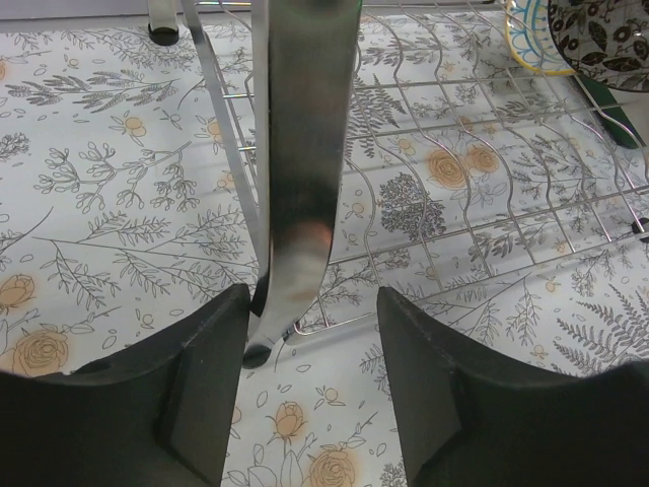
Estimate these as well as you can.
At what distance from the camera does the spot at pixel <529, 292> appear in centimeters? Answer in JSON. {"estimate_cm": 31.2}
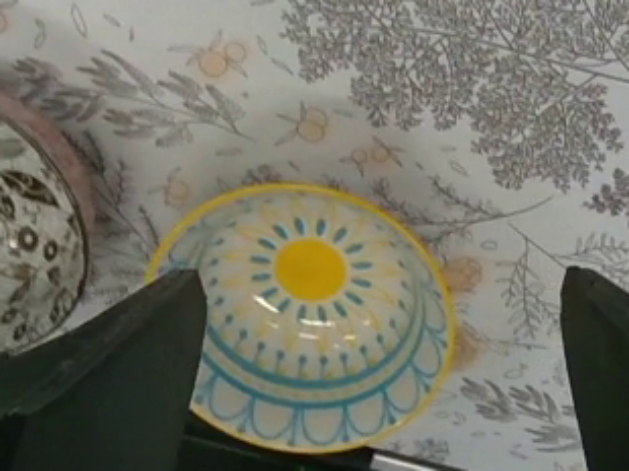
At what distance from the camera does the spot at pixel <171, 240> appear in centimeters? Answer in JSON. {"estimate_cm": 30.0}
